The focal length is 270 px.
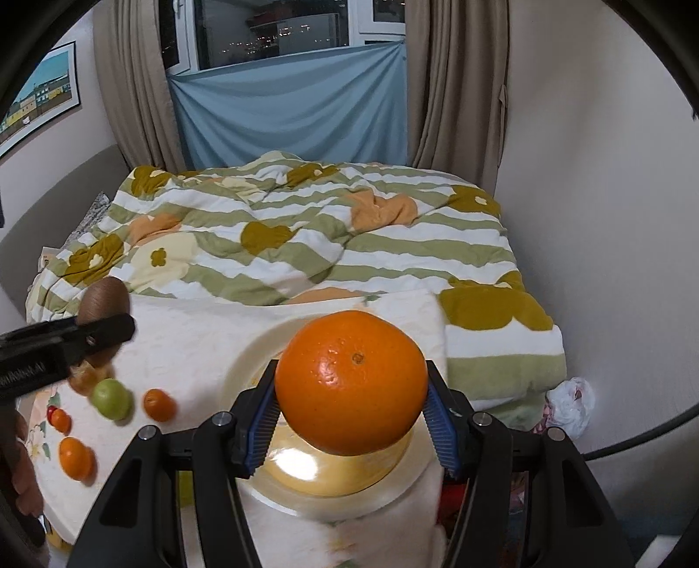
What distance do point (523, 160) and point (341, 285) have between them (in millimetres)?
857

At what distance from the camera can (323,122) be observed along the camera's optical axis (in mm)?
1171

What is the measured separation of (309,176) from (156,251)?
2.149 feet

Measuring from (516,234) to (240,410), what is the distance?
1101mm

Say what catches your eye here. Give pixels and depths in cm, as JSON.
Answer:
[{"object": "orange", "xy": [351, 382], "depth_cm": 8.5}]

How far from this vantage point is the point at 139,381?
0.252m

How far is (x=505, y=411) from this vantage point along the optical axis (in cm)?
42.8

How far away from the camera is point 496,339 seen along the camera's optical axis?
1.292ft

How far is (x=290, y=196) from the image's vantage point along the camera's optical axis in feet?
3.037

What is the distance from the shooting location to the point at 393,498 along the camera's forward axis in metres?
0.156

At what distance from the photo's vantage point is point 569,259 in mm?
560

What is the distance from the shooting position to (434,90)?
2.799 ft

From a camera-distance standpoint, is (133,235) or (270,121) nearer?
(133,235)

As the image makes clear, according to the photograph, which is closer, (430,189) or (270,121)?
(430,189)

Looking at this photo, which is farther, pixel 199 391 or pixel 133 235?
pixel 133 235

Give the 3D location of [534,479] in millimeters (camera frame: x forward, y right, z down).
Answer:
(51, 53, 52)

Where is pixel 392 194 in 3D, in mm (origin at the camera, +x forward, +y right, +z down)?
(881, 147, -365)

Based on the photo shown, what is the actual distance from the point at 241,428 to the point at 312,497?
0.164m
